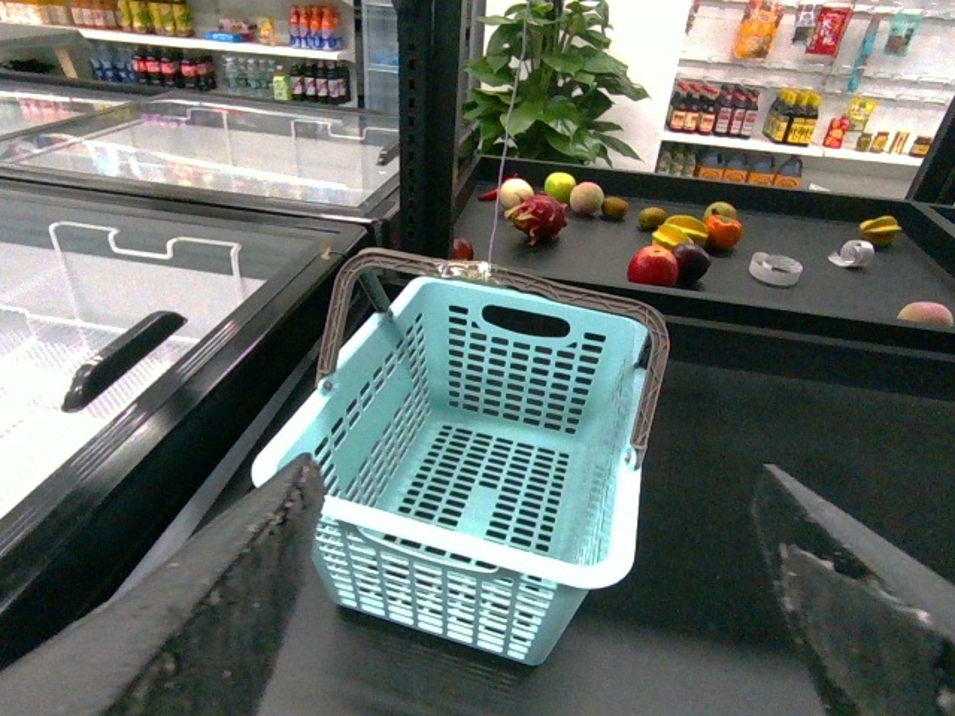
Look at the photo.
Prompt: Starting from the middle of the photo, should the arm slide right or left to touch the red apple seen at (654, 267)?
Response: Right.

Prompt: Which side of centre would the red apple appear on in a copy of this photo wrongly mirrored left-to-right twice, left or right?
Response: Right.

